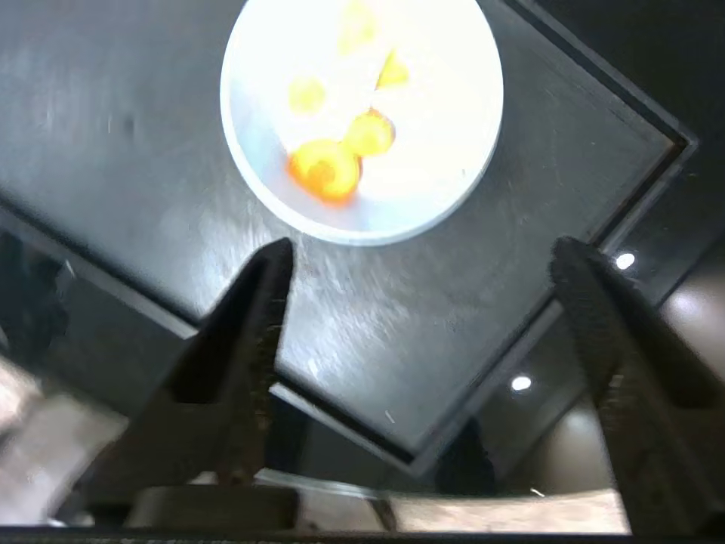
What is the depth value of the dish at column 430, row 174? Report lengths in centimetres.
roughly 23.9 cm
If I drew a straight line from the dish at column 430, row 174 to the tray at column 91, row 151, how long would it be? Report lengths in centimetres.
roughly 18.3 cm
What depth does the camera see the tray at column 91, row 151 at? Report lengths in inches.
roughly 10.6 in
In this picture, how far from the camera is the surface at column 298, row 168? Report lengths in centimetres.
roughly 24.6 cm
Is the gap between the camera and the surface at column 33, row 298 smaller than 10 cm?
nope
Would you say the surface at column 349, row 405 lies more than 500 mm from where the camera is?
nope
